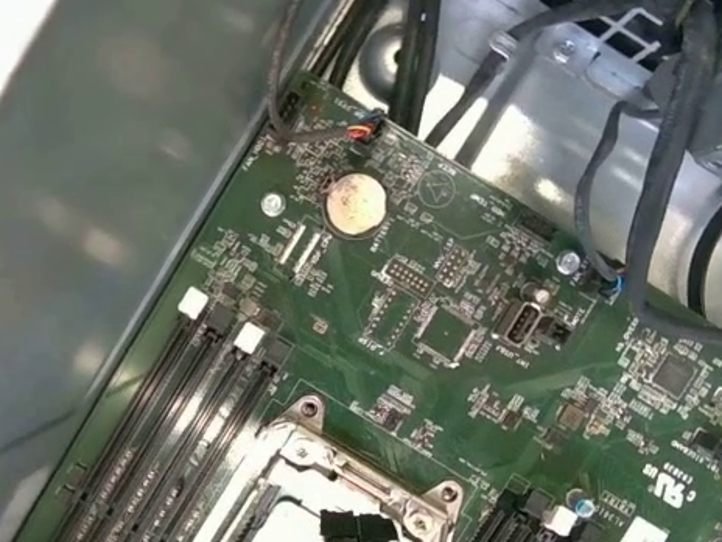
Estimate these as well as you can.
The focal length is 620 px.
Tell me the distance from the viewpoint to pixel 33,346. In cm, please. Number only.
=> 13.2
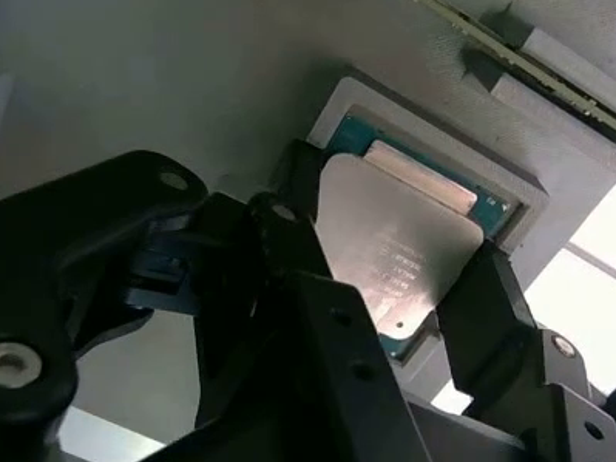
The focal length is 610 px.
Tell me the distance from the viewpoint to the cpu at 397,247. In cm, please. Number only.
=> 14.2
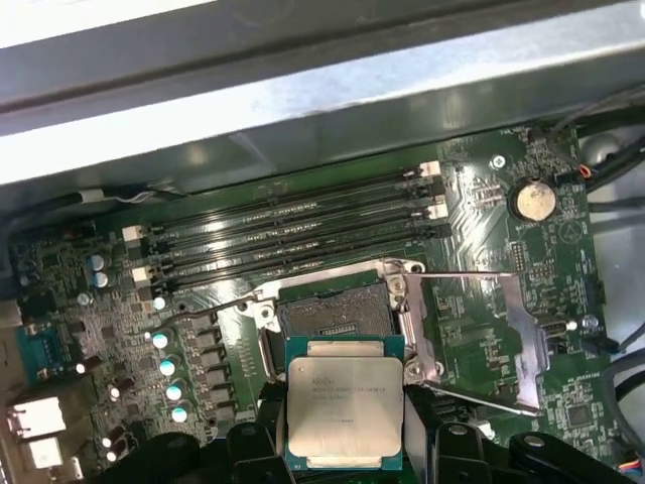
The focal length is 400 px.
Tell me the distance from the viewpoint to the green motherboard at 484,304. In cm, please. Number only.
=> 21.6
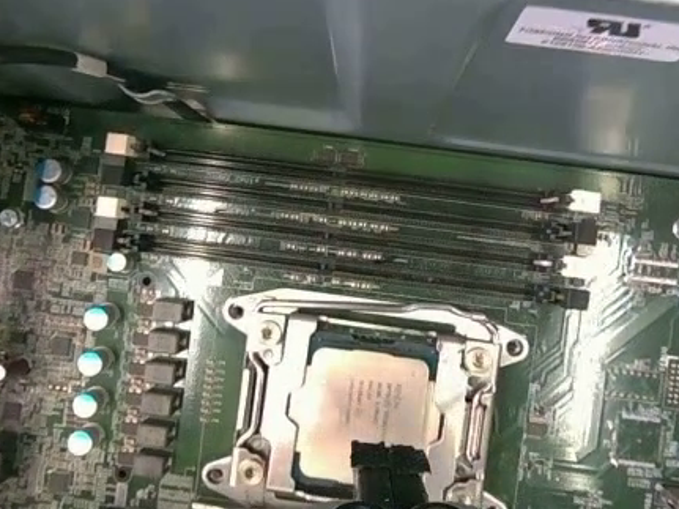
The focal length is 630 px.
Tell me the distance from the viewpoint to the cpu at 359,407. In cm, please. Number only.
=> 20.6
